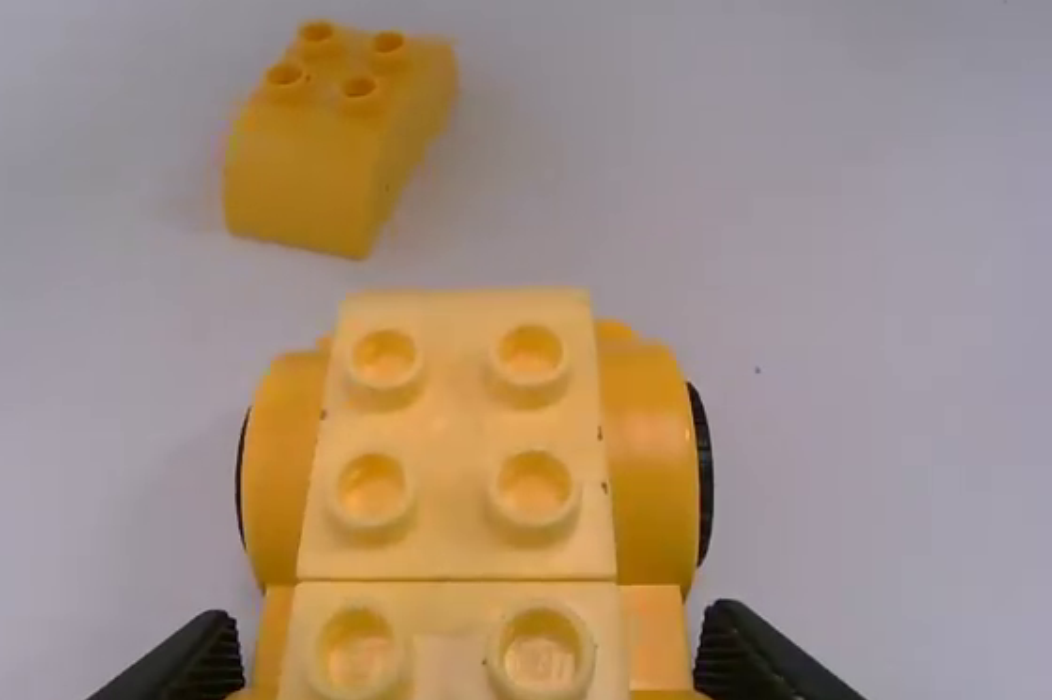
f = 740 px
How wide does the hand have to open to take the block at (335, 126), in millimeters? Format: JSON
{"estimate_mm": 40}
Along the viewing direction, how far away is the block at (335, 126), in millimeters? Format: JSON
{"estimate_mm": 143}
